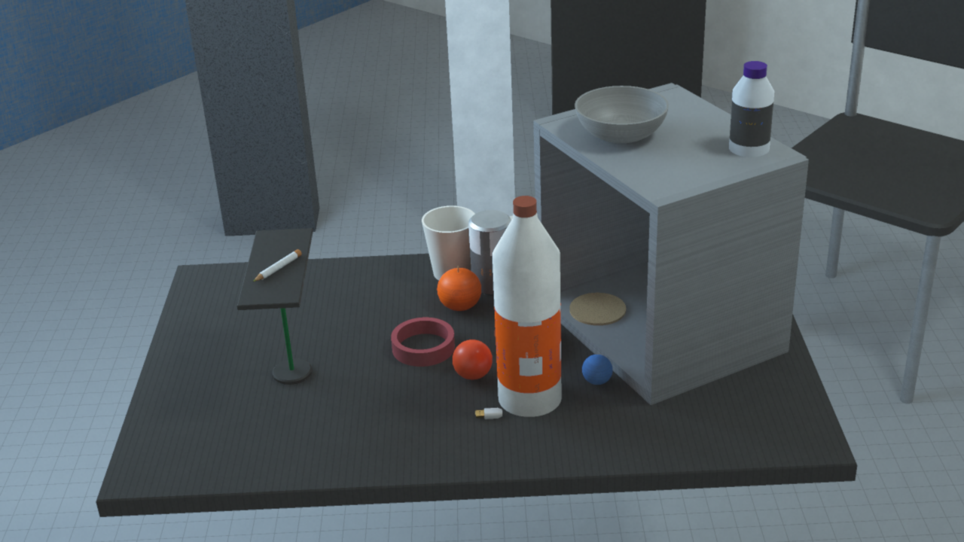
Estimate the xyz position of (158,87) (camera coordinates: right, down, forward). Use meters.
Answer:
(-1.166, -0.661, 4.557)

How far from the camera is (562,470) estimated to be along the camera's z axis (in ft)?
5.353

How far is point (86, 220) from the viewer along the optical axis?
3.720 m

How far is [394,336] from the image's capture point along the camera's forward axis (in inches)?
73.40

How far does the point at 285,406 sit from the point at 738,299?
0.646 meters

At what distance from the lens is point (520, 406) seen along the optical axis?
1721 millimetres

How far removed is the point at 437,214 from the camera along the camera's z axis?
80.25 inches

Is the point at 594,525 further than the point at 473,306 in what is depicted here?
Yes

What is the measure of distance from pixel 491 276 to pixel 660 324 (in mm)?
375

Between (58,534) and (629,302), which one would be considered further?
(58,534)

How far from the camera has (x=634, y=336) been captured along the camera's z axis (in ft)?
6.076

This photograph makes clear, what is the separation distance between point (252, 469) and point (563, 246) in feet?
1.912

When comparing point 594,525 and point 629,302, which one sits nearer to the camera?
point 629,302

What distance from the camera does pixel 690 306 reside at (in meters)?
1.687

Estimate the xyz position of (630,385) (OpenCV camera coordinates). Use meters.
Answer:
(0.209, 0.160, 1.776)

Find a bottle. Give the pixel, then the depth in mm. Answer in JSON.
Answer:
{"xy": [527, 314], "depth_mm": 1641}

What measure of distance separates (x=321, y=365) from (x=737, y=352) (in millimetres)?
599

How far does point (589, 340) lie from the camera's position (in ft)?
6.073

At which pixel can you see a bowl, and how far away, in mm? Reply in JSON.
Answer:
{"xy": [621, 111], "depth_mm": 1790}
